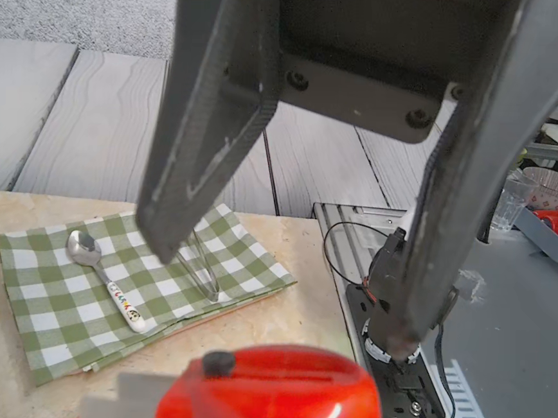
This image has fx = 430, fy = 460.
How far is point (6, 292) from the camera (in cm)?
47.5
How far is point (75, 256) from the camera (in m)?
0.528
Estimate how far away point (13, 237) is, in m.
0.516
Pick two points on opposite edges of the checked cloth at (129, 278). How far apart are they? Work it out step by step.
True size ≈ 30.8 cm
Opposite edges: (13, 311), (260, 243)
Size in the image = √((260 - 13)² + (311 - 243)²) = 256 px
